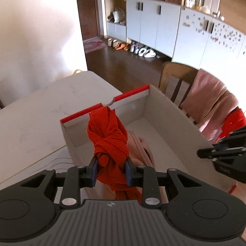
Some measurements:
* **deeper of the white table located at (18, 123) and pixel (160, 177):** The white table located at (18, 123)
* **the open cardboard box located at (165, 111) observed depth:** 298 mm
* **distance the open cardboard box located at (165, 111) to the white table located at (18, 123):** 439 mm
* **sensor-to-pixel (200, 114) distance:** 565 mm
* **pixel (72, 103) z distance from camera:** 424 mm
* **pixel (160, 101) depth from viewpoint:** 301 mm
* **closer one (pixel (139, 172), pixel (78, 70)):** Pixel (139, 172)
